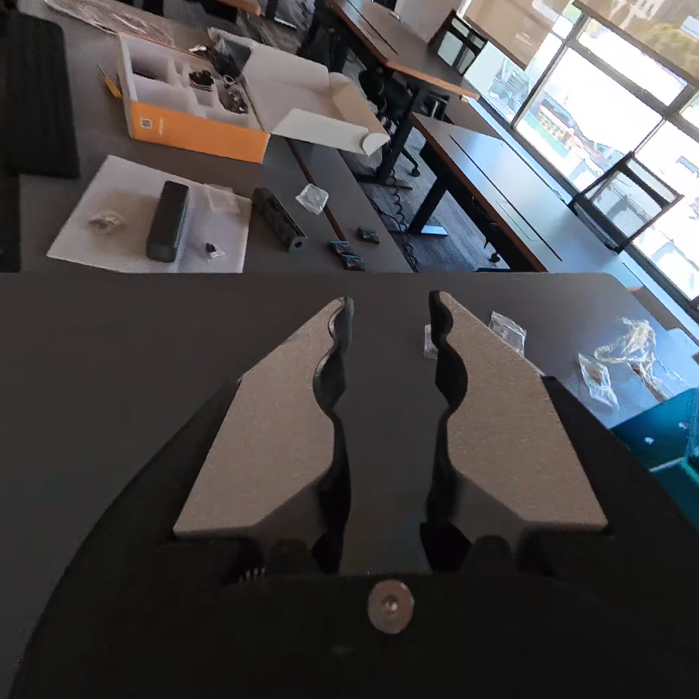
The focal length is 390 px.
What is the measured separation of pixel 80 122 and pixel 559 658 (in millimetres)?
1130

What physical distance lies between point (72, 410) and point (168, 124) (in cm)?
90.6

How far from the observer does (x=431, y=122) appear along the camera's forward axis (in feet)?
6.277

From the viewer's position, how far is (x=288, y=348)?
108 millimetres

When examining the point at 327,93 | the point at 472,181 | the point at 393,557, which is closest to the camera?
the point at 393,557

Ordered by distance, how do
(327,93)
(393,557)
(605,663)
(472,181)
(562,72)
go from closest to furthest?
(605,663), (393,557), (327,93), (472,181), (562,72)

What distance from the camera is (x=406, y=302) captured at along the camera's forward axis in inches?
13.63

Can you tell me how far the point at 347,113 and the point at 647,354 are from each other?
115.6cm

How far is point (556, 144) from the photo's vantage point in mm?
3468

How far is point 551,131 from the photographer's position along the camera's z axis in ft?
11.445

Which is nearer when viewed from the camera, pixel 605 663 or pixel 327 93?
pixel 605 663

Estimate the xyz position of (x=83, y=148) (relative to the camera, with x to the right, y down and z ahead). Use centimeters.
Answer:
(-51.6, -40.0, 83.2)

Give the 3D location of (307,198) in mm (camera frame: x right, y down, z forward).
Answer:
(-100, -391, 1019)

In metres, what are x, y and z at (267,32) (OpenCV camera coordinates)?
(-0.740, -2.975, 3.681)

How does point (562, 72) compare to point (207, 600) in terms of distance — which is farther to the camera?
point (562, 72)

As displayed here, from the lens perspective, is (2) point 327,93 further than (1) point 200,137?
Yes

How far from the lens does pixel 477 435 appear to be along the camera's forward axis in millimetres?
77

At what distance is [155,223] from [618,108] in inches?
152.63

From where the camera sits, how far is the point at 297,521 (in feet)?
0.231

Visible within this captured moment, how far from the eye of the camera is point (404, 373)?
0.294 m

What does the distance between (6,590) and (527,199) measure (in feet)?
6.873

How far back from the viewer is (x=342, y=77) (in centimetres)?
123.3

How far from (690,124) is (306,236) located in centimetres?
340.8
